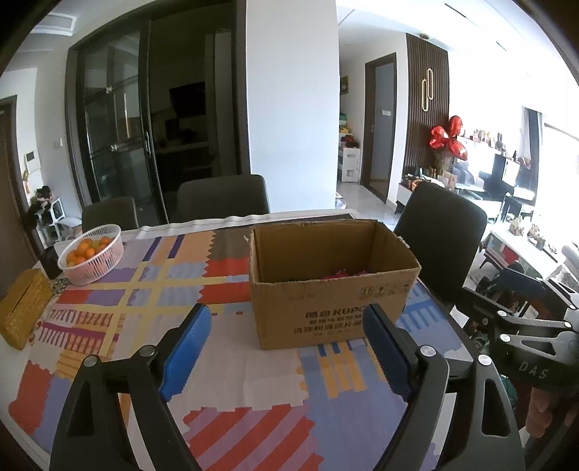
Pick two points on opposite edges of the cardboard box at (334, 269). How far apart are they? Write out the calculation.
Real span ≈ 20.2 cm
Edges: (330, 220), (340, 340)
Apparent span = √((340 − 330)² + (340 − 220)²) = 120 px
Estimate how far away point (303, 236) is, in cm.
38.3
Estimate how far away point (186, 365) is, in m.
0.084
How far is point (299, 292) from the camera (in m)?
0.259
